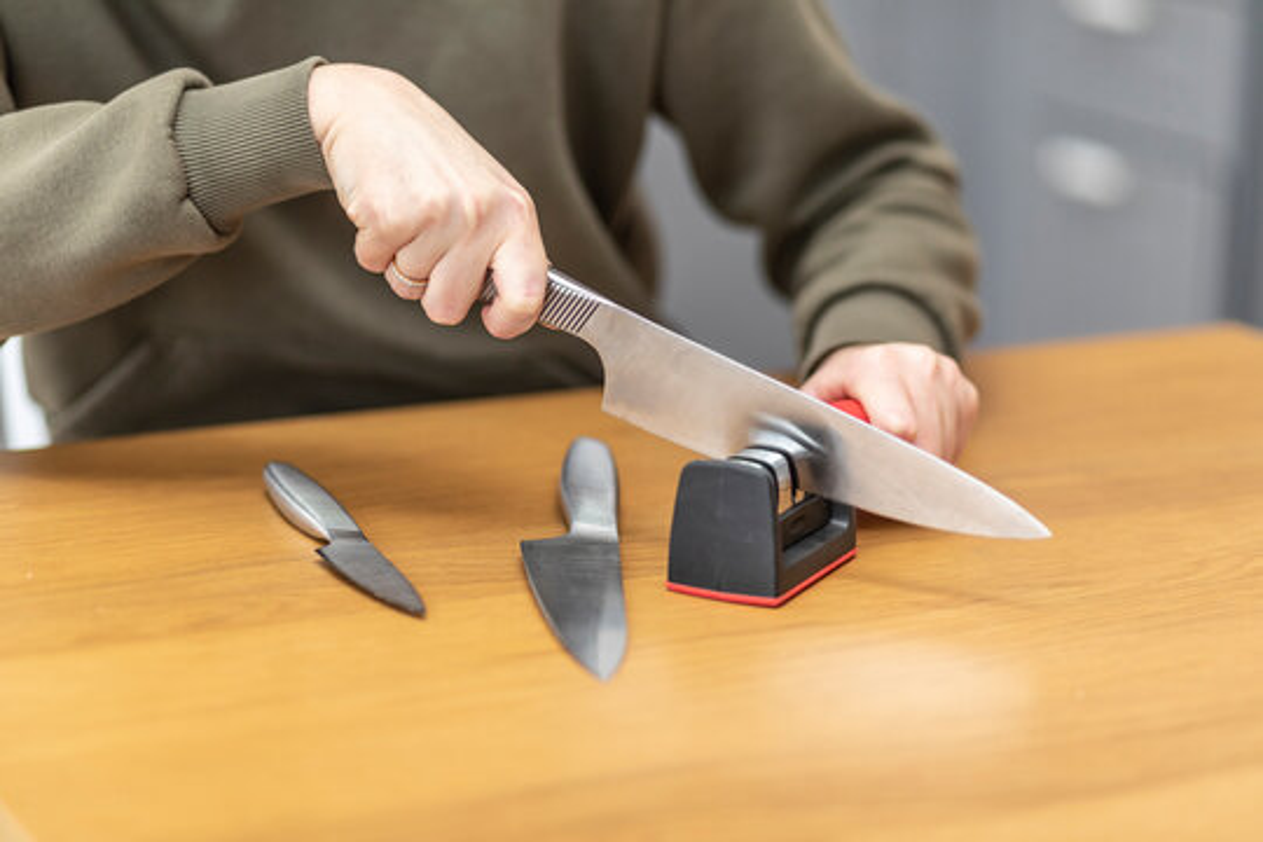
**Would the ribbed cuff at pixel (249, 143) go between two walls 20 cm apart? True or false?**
true

